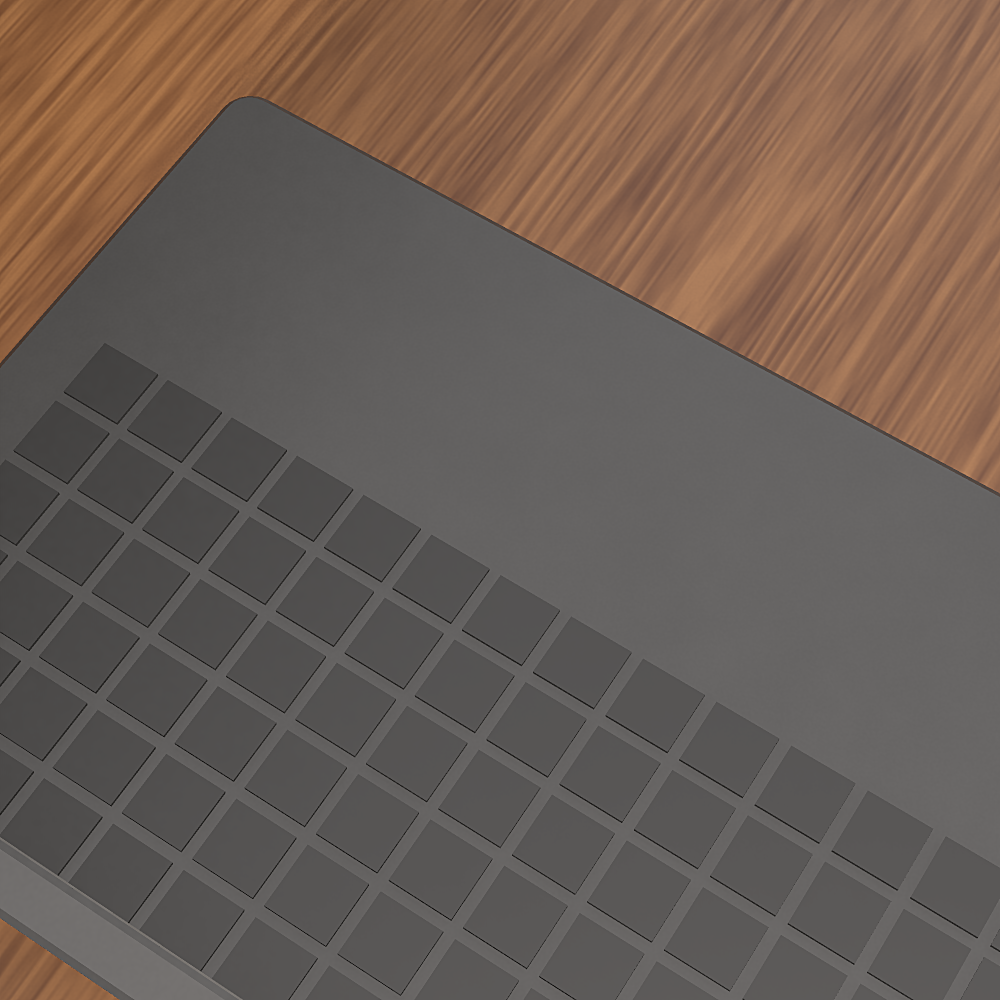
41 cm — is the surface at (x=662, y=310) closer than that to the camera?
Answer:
No.
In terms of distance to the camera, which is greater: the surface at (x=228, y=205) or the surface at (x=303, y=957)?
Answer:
The surface at (x=228, y=205).
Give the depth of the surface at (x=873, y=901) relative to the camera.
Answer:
About 45.7 cm.
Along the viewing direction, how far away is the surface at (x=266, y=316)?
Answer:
About 52.6 cm.
